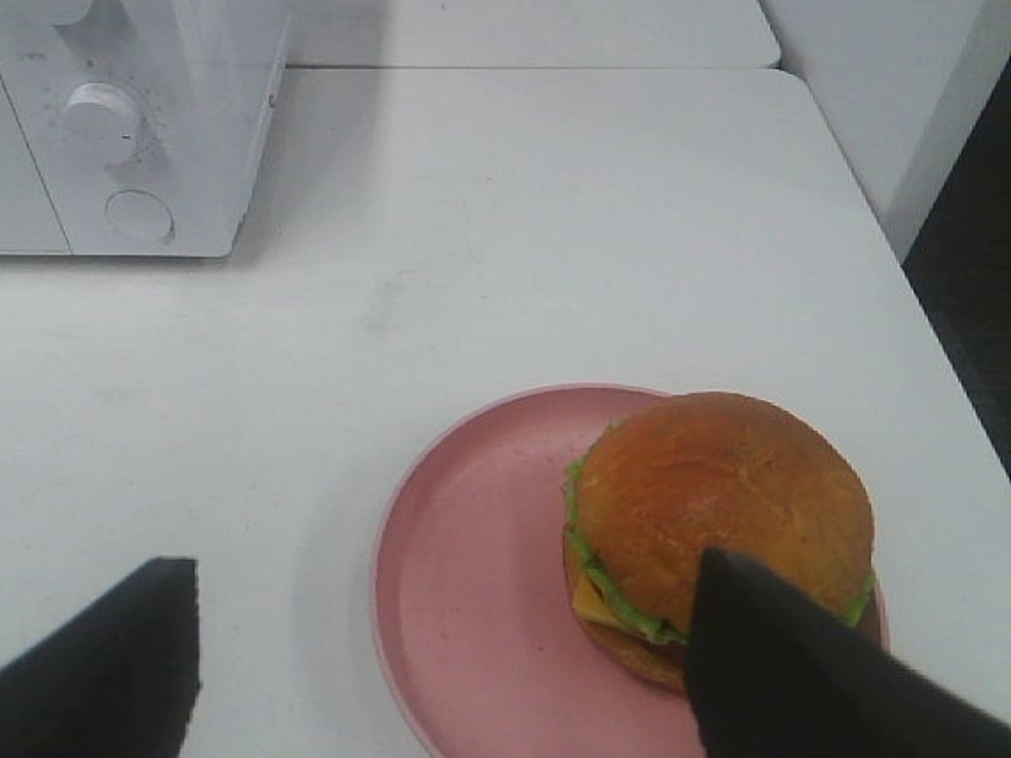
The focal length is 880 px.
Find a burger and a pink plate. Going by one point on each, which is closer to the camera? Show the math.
Burger: pixel (721, 495), depth ≈ 30.0 cm
Pink plate: pixel (470, 603), depth ≈ 37.9 cm
Depths: 30.0 < 37.9
Closer: burger
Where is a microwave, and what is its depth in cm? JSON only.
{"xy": [73, 123], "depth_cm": 43.3}
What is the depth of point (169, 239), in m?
0.508
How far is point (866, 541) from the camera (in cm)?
30.7
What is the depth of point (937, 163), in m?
0.543
